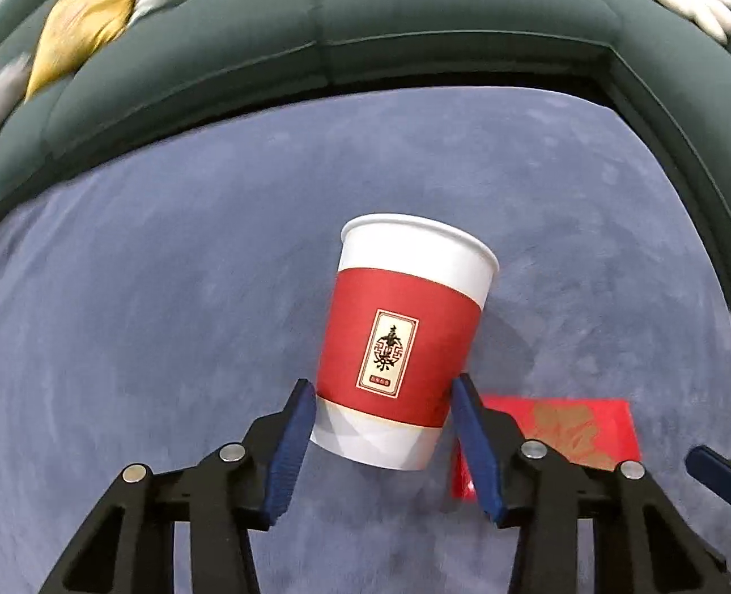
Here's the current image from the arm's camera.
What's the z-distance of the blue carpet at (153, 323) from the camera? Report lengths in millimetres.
About 188 millimetres

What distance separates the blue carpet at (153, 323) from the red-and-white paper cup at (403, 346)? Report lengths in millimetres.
About 161 millimetres

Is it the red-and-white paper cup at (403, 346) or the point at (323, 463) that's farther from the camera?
The point at (323, 463)

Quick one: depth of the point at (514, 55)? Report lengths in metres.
About 0.574 metres

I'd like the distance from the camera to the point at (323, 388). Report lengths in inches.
About 5.0 inches

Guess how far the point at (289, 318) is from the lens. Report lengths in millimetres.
About 182 millimetres

